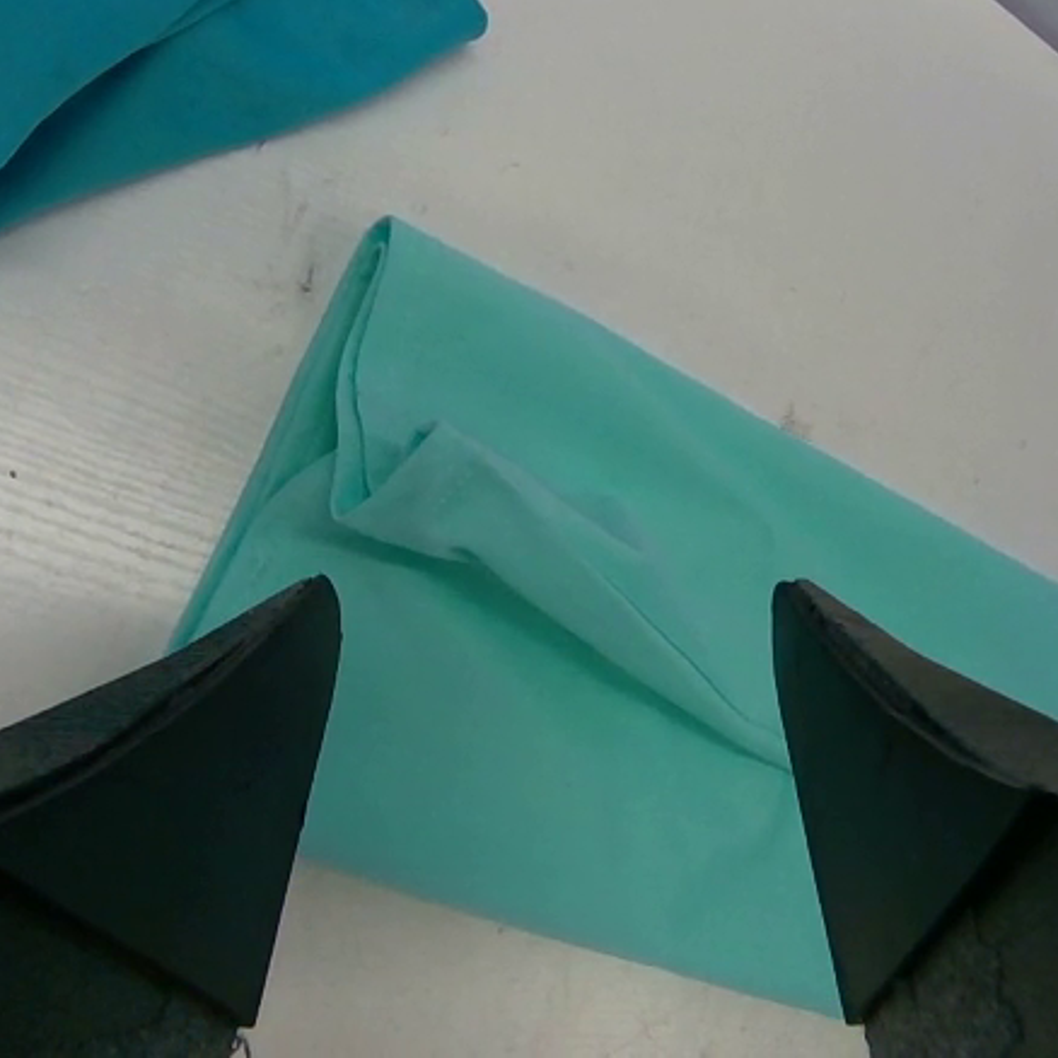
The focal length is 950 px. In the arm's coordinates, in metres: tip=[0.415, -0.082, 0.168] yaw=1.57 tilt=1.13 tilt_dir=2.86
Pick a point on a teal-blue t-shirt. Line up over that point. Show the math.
Teal-blue t-shirt: at (66, 44)
Going straight down, the gripper lands at: (316, 619)
Gap right in the picture ≈ -0.078 m
Gap up in the picture ≈ 0.127 m
Picture right, in the arm's axes = (cos(yaw), sin(yaw)) = (cos(1.57), sin(1.57)) = (0.001, 1.000)
Picture up, in the arm's axes = (-sin(yaw), cos(yaw)) = (-1.000, 0.001)
Move = gap right * picture right + gap up * picture up = -0.078 * (0.001, 1.000) + 0.127 * (-1.000, 0.001) = (-0.127, -0.078) m
Goal = tip + move = (0.415, -0.082) + (-0.127, -0.078) = (0.288, -0.160) m
Length of the move = sqrt((-0.127)^2 + (-0.078)^2) = 0.149 m
Lined up before moving (within 0.02 m)? 0.149 >= 0.02, so no
